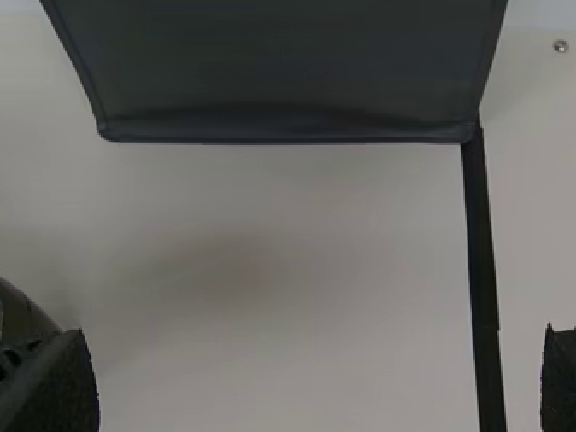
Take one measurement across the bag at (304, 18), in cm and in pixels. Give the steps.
Real size: about 29.0 cm
Edge pixels: (50, 18), (501, 18)
Apparent size = 501 - 50 = 451 px
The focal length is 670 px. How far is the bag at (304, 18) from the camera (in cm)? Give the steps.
Depth = focal length * real size / apparent size = 670 * 29.0 / 451 = 43.1 cm
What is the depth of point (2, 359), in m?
0.100
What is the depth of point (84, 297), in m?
0.468
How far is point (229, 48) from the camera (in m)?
0.440
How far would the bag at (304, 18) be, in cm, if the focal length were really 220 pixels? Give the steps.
Depth = focal length * real size / apparent size = 220 * 29.0 / 451 = 14.1 cm
